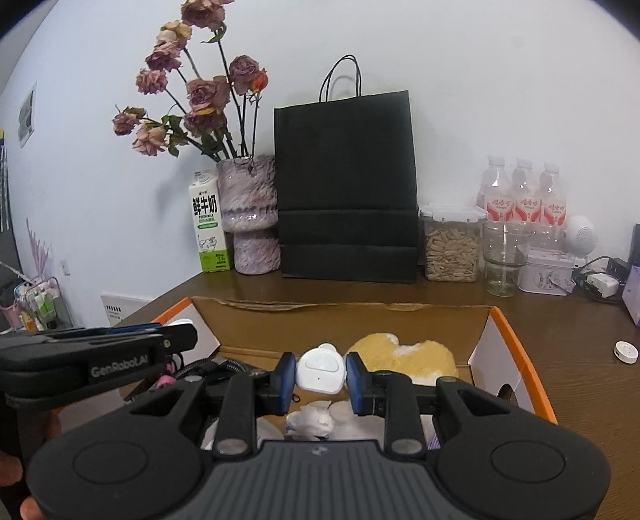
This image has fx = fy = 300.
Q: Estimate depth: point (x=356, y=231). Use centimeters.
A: It's 51.5 cm away.
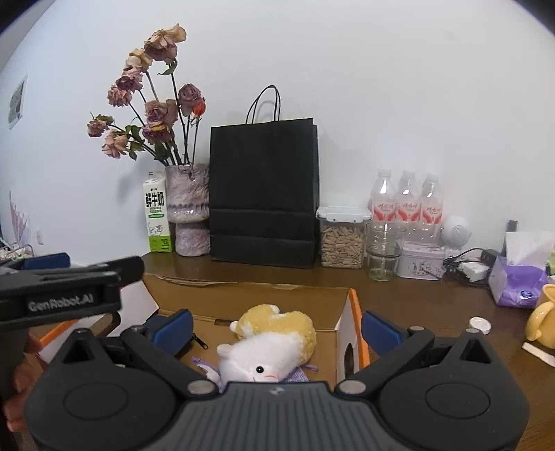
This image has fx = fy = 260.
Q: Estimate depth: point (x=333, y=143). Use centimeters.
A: It's 59.9 cm away.
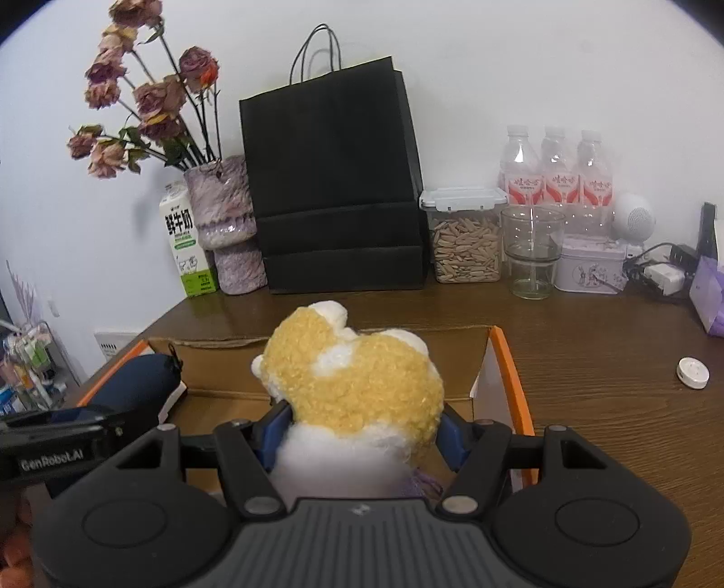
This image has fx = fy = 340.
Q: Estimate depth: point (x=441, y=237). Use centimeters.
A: It's 44.7 cm away.
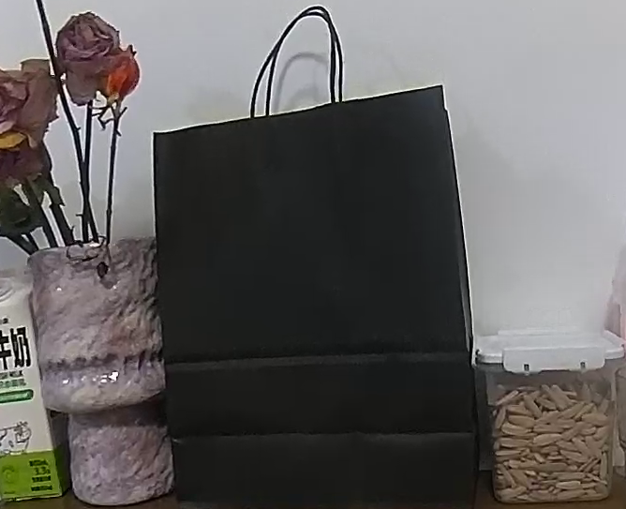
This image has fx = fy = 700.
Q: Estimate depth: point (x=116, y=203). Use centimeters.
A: It's 71.8 cm away.
